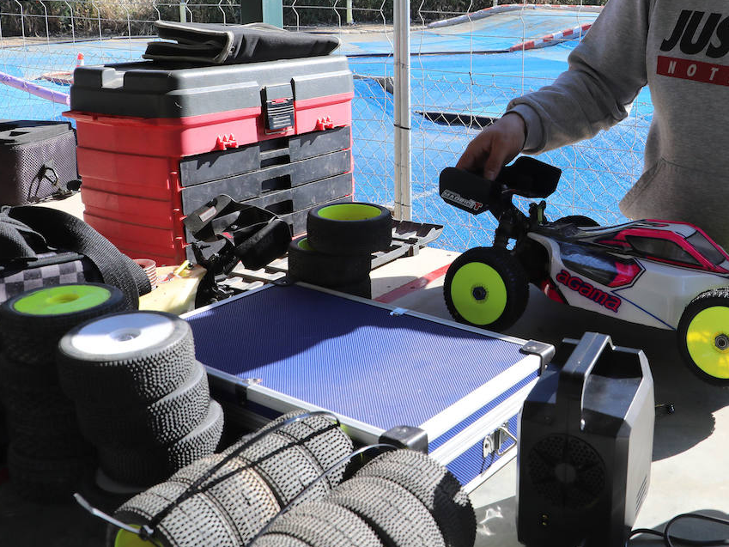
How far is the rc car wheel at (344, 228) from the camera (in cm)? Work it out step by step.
Edge pixels: (306, 228), (392, 228)
True span ≈ 11.2 cm
Span in the image = 392 - 306 = 86 px
Focal length ≈ 780 px
Depth = focal length · true span / span in the image = 780 · 11.2 / 86 = 101.6 cm
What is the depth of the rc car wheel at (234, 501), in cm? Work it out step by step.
Edge pixels: (194, 461), (266, 523)
True span ≈ 7.0 cm
Span in the image = √((266 - 194)² + (523 - 461)²) = 95 px
Depth = focal length · true span / span in the image = 780 · 7.0 / 95 = 57.5 cm
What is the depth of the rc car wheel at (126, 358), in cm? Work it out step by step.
Edge pixels: (57, 358), (195, 358)
True span ≈ 11.0 cm
Span in the image = 195 - 57 = 138 px
Depth = focal length · true span / span in the image = 780 · 11.0 / 138 = 62.2 cm
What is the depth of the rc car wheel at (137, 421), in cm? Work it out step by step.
Edge pixels: (83, 434), (209, 391)
True span ≈ 10.8 cm
Span in the image = √((209 - 83)² + (434 - 391)²) = 133 px
Depth = focal length · true span / span in the image = 780 · 10.8 / 133 = 63.3 cm
